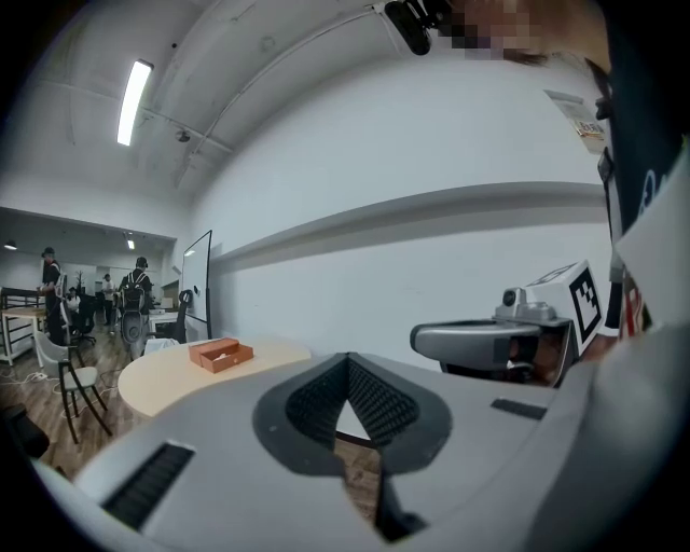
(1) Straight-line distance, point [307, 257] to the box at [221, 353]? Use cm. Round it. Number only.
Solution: 76
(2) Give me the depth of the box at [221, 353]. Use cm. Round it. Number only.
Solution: 66
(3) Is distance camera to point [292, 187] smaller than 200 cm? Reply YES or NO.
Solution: YES
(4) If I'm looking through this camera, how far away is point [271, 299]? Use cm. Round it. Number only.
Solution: 121
